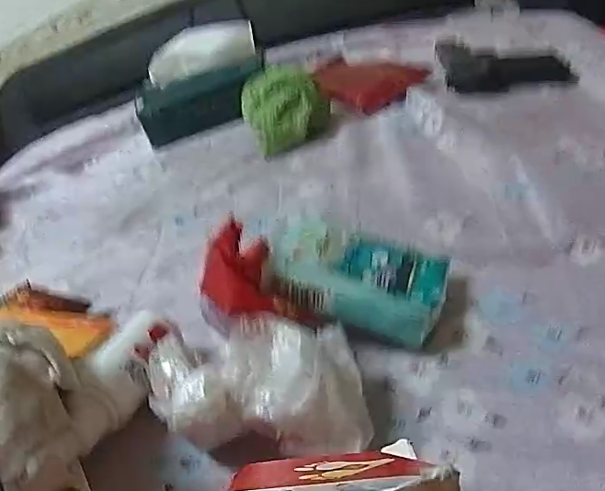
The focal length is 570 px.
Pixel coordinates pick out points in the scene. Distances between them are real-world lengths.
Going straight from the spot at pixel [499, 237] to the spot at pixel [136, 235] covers 26.3 cm.
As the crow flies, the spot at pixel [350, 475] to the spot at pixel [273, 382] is 7.2 cm.
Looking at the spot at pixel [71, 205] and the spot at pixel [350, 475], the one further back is the spot at pixel [71, 205].
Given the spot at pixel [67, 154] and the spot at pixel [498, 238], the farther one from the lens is the spot at pixel [67, 154].
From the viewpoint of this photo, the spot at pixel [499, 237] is 28.7 cm away.
